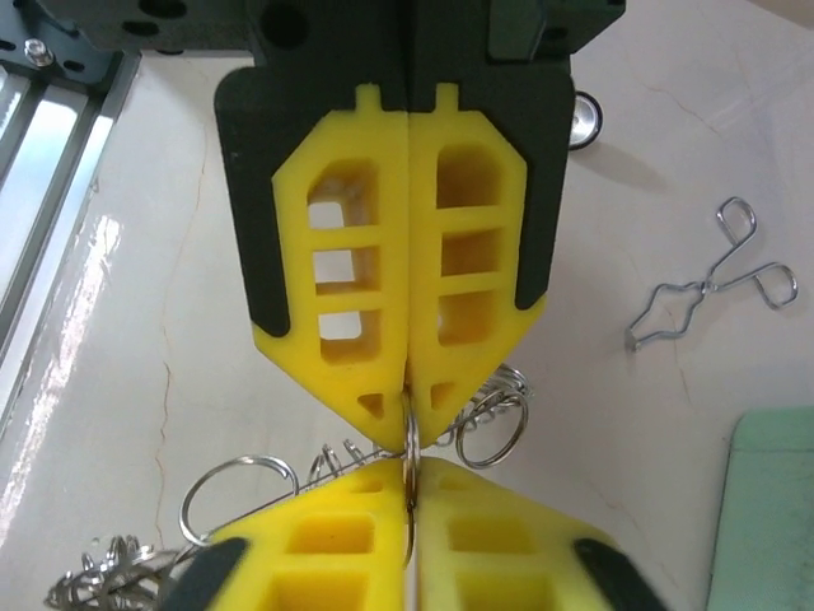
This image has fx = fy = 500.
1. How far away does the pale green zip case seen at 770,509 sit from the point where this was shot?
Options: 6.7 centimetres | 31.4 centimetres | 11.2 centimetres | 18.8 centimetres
31.4 centimetres
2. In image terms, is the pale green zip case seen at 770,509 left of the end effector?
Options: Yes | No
No
